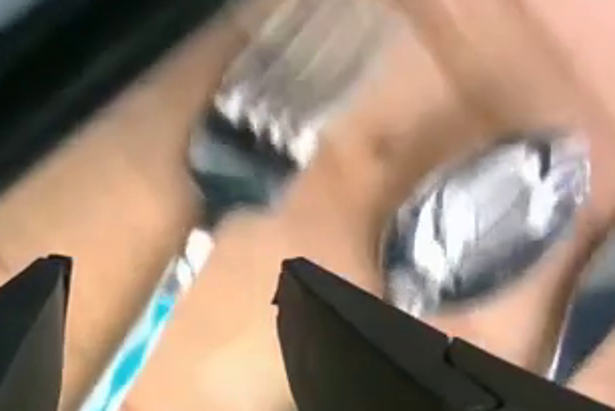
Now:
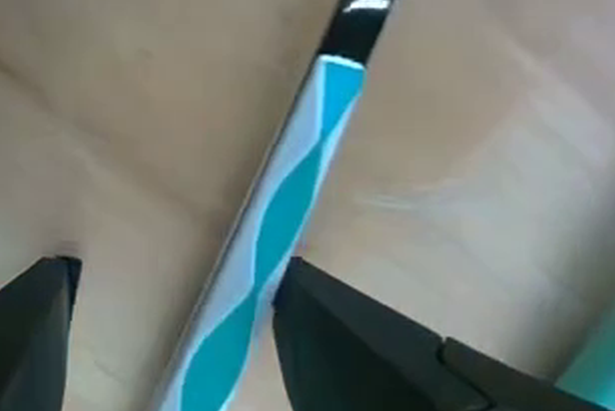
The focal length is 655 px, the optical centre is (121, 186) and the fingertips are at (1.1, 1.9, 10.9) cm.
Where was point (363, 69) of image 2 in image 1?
[171, 303]
